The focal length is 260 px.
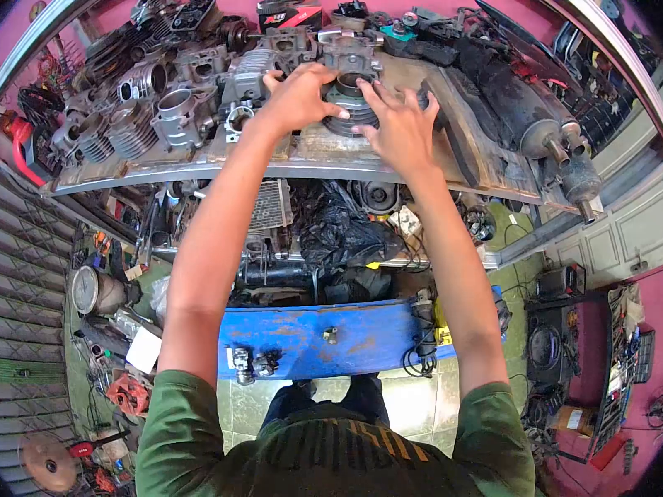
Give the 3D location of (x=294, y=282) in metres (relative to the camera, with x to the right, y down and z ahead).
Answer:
(-0.189, 0.175, 1.297)

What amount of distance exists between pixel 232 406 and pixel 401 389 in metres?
0.933

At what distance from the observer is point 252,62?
0.332 meters

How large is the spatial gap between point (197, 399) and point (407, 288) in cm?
103.8

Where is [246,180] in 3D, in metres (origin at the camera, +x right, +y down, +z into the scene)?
(-0.098, -0.079, 0.279)

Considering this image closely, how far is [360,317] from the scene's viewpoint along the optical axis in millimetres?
918

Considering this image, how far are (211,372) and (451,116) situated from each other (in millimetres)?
537

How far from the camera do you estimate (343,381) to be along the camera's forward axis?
4.130 feet

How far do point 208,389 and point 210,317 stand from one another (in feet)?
0.294

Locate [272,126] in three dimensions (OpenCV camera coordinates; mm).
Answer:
(-70, -147, 279)

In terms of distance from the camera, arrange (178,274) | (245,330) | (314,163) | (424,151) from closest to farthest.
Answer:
(178,274), (424,151), (314,163), (245,330)

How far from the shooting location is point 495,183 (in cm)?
40.0

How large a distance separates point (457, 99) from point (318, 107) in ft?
1.264

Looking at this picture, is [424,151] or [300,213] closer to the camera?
[424,151]

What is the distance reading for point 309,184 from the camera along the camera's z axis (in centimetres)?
93.5

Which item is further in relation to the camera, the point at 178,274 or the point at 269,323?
the point at 269,323

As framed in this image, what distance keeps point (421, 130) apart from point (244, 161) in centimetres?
23.6

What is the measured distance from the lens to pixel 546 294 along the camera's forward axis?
51.00 inches

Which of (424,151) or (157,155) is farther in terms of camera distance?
(157,155)

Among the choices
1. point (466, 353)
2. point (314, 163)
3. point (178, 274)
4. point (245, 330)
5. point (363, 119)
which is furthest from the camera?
point (245, 330)

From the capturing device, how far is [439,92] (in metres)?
0.397

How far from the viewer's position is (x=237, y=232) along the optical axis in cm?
28.8

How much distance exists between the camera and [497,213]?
1615 mm
